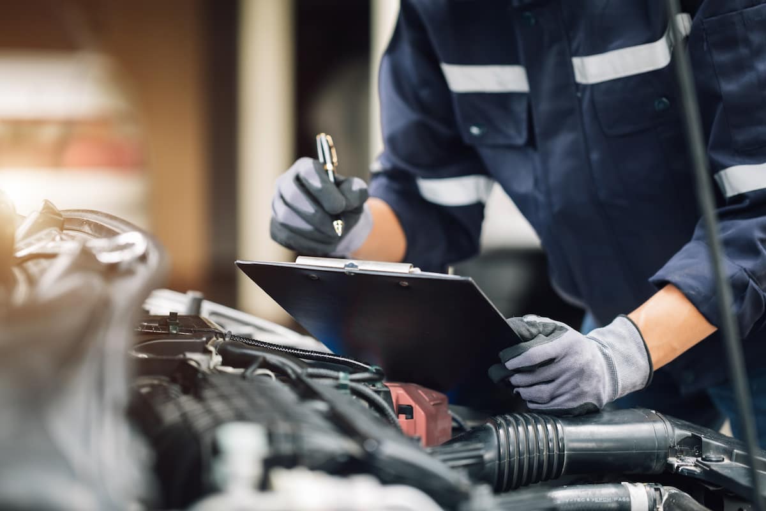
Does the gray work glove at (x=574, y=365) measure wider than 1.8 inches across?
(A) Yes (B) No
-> A
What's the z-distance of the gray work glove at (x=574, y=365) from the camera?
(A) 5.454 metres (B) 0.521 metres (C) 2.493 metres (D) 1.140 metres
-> D
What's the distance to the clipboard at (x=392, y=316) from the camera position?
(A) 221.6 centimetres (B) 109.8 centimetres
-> B
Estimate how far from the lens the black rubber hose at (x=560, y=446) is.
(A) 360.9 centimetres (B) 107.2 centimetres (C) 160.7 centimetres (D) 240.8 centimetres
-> B
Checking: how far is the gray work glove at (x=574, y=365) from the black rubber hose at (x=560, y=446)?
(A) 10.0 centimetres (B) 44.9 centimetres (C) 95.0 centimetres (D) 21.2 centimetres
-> A
